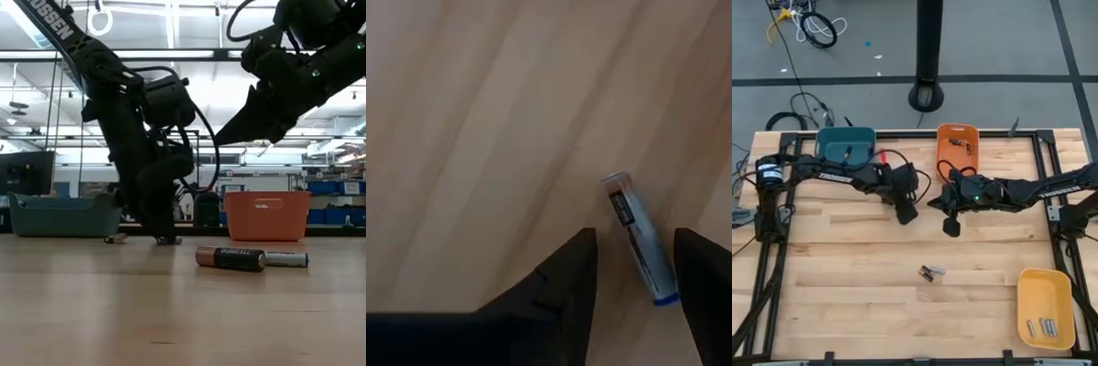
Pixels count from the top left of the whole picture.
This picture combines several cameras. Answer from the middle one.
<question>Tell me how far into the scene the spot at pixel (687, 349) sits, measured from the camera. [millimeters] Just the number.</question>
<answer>98</answer>
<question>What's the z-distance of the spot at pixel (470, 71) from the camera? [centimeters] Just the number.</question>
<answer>10.5</answer>
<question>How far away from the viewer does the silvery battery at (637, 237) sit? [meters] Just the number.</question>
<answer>0.096</answer>
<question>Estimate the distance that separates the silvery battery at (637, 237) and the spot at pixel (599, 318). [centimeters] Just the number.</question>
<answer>2.8</answer>
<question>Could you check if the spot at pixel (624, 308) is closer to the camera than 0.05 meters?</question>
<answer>No</answer>
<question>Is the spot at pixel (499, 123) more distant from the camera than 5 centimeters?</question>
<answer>Yes</answer>
